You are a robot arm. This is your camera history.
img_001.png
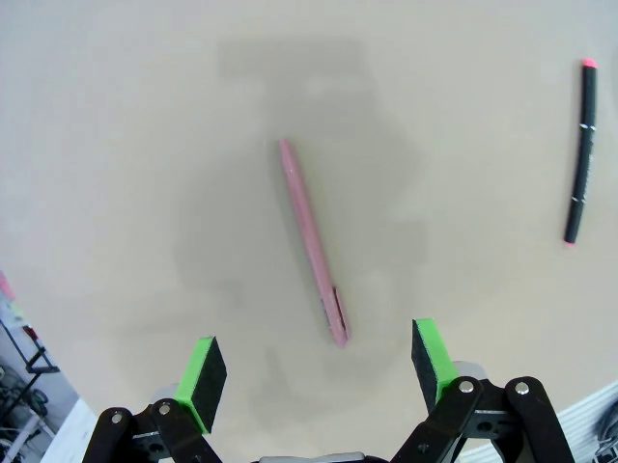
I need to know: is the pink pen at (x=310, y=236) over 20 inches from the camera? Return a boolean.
False

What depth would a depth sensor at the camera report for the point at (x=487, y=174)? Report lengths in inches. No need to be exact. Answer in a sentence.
From where the picture was taken, the point at (x=487, y=174) is about 8 inches away.

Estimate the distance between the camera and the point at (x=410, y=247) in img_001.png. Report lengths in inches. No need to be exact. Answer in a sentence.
The distance from the camera to the point at (x=410, y=247) in img_001.png comes out to 9 inches.

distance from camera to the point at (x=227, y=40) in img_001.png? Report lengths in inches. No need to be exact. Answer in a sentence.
From the look of it, the point at (x=227, y=40) in img_001.png is 7 inches from the camera.

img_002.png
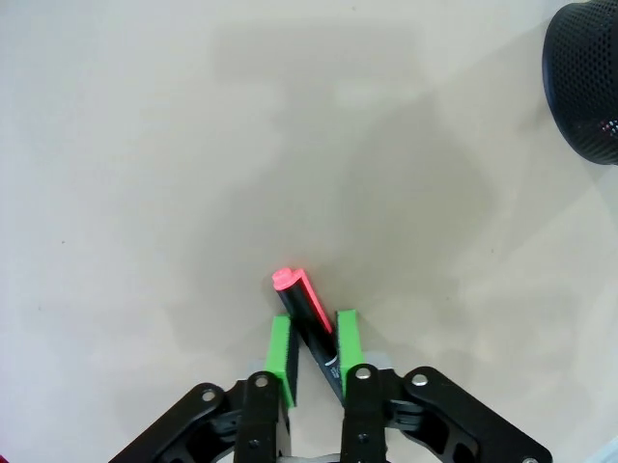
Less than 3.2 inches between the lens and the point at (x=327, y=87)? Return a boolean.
False

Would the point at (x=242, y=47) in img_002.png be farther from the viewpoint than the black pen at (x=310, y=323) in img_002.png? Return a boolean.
False

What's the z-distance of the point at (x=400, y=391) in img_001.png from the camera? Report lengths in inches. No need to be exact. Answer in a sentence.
The distance between the lens and the point at (x=400, y=391) in img_001.png is 10 inches.

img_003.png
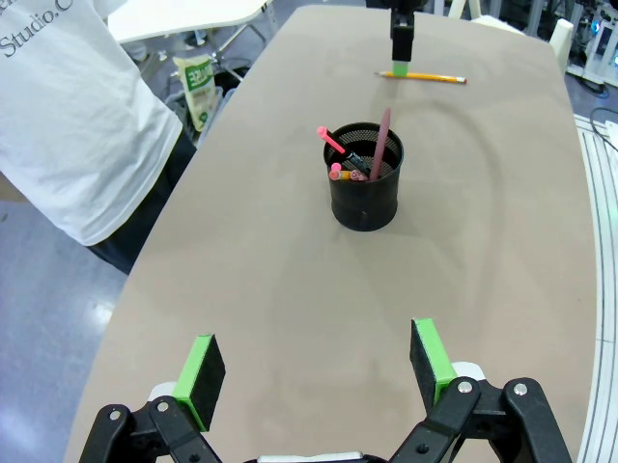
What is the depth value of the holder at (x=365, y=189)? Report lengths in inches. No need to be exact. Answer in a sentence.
The z-distance from the camera to the holder at (x=365, y=189) is 13 inches.

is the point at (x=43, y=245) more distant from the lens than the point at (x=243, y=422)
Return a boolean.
True

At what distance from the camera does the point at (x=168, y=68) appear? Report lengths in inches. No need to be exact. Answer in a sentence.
Measured from the camera, the point at (x=168, y=68) is 96 inches away.

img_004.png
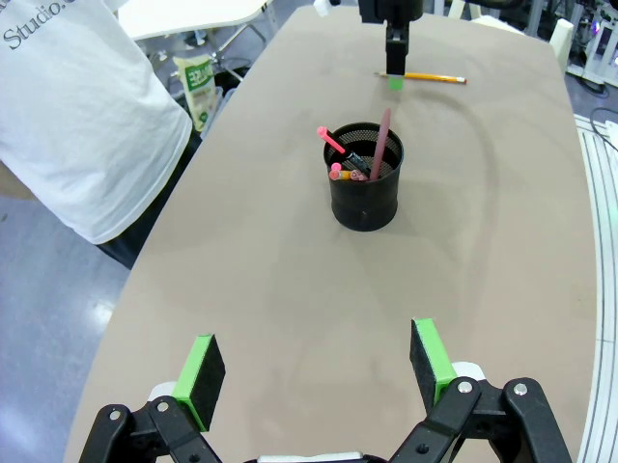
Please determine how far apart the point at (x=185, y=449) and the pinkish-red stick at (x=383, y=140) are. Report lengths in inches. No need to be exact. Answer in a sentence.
The direct distance between the point at (x=185, y=449) and the pinkish-red stick at (x=383, y=140) works out to 12 inches.

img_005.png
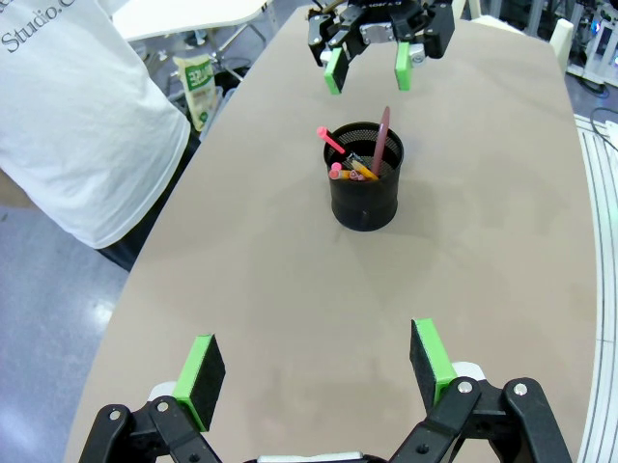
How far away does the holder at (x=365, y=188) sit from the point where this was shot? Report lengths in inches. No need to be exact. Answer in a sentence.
The camera sees the holder at (x=365, y=188) at a depth of 13 inches.

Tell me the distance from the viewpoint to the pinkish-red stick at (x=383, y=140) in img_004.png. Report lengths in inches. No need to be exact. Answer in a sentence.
The pinkish-red stick at (x=383, y=140) in img_004.png has a depth from the camera of 13 inches.

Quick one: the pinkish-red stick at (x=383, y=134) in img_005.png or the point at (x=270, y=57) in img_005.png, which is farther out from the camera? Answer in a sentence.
Comparing the pinkish-red stick at (x=383, y=134) in img_005.png and the point at (x=270, y=57) in img_005.png, the more distant object is the point at (x=270, y=57) in img_005.png.

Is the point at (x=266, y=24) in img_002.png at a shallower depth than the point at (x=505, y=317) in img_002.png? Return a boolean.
True

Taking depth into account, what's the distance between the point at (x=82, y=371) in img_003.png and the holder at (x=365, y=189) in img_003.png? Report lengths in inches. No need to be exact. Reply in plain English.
Straight-line distance, the point at (x=82, y=371) in img_003.png to the holder at (x=365, y=189) in img_003.png: 66 inches.

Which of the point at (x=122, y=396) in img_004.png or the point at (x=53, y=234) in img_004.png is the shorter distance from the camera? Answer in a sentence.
Of the point at (x=122, y=396) in img_004.png and the point at (x=53, y=234) in img_004.png, the shallower in depth is the point at (x=122, y=396) in img_004.png.

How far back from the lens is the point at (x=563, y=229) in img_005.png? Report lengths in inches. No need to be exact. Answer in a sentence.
The image puts the point at (x=563, y=229) in img_005.png at a depth of 15 inches.

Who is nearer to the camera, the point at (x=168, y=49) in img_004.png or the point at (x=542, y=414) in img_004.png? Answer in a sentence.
Between the point at (x=168, y=49) in img_004.png and the point at (x=542, y=414) in img_004.png, the one closer to the camera is the point at (x=542, y=414) in img_004.png.

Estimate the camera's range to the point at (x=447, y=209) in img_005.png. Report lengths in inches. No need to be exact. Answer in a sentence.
The point at (x=447, y=209) in img_005.png lies at roughly 16 inches from the camera.

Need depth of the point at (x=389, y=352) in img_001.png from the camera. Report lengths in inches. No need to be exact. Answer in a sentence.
The z-distance from the camera to the point at (x=389, y=352) in img_001.png is 10 inches.

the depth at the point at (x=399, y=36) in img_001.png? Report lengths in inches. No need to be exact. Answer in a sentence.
From the lens, the point at (x=399, y=36) in img_001.png is about 7 inches away.

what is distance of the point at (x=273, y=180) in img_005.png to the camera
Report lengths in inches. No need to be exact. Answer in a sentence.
The range from the camera to the point at (x=273, y=180) in img_005.png is 19 inches.

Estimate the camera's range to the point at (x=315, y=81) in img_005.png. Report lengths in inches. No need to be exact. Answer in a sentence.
From the look of it, the point at (x=315, y=81) in img_005.png is 22 inches from the camera.

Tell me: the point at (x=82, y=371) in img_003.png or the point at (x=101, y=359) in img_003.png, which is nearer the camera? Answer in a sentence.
In the comparison between the point at (x=82, y=371) in img_003.png and the point at (x=101, y=359) in img_003.png, the closer to the camera is the point at (x=101, y=359) in img_003.png.

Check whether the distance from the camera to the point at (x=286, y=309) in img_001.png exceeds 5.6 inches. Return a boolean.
True

